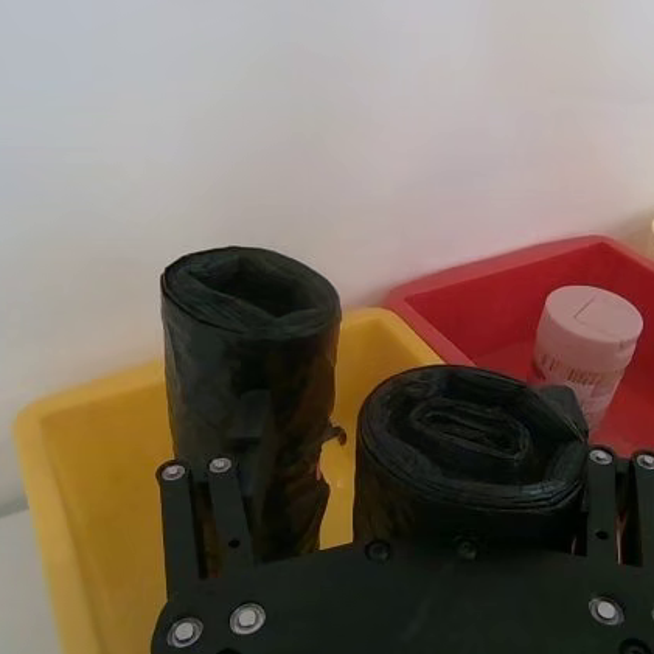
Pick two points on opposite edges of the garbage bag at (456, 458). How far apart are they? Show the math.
Actual size ≈ 5.3 cm
Edge pixels: (355, 449), (583, 471)
Size in pixels = sqrt((583 - 355)^2 + (471 - 449)^2) = 229 px
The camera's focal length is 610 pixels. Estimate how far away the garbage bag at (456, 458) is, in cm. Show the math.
Depth = focal length * actual size / size in pixels = 610 * 5.3 / 229 = 14.1 cm
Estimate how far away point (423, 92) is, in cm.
29.1
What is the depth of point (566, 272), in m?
0.42
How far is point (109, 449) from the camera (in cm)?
27.5
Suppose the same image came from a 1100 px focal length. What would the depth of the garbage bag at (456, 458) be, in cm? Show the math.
Depth = focal length * actual size / size in pixels = 1100 * 5.3 / 229 = 25.5 cm
